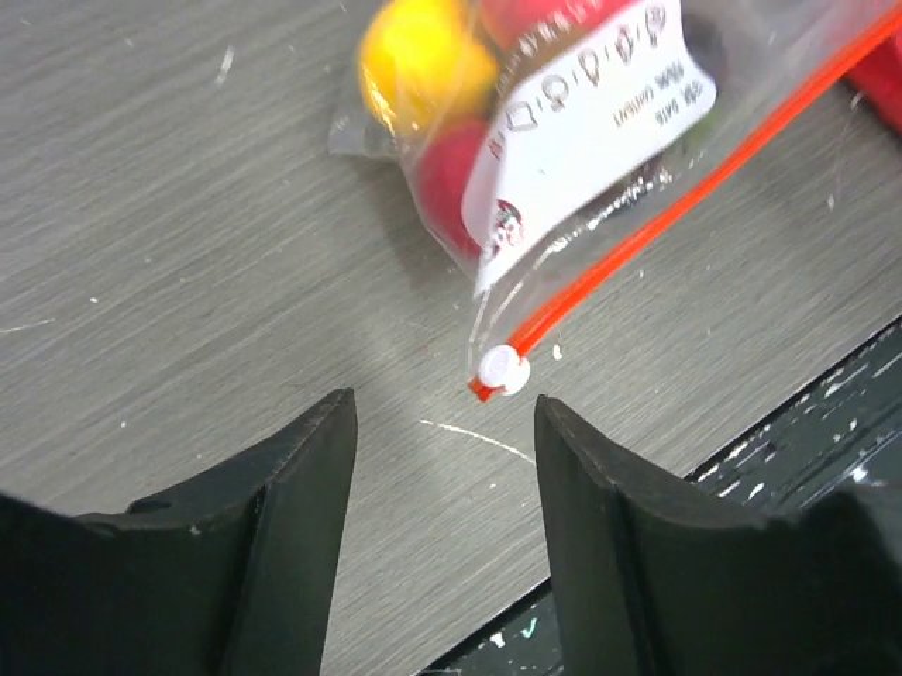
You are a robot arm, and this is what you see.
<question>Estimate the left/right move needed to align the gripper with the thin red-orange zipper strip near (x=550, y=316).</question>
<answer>right 1.4 in</answer>
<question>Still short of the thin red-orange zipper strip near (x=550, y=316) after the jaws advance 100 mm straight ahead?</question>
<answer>no</answer>
